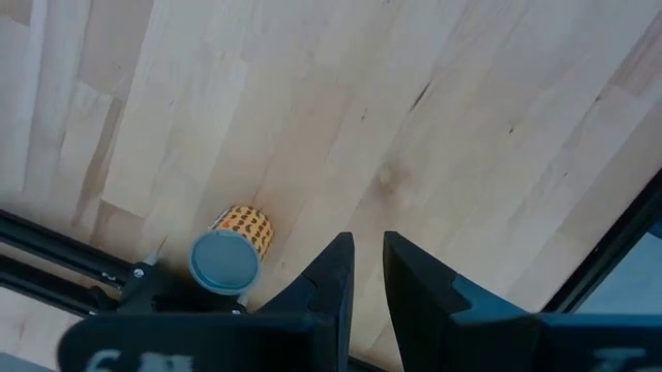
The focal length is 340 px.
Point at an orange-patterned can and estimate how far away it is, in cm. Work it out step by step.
Position in the image: (231, 248)
Edge pixels: (213, 291), (247, 206)
Apparent size = √((247 - 213)² + (291 - 206)²) = 92 px
True size ≈ 8.4 cm
Distance = focal length × true size / apparent size = 340 × 8.4 / 92 = 31.0 cm
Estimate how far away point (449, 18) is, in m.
0.28
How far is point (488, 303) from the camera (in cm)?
6.2
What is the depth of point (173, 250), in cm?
35.6
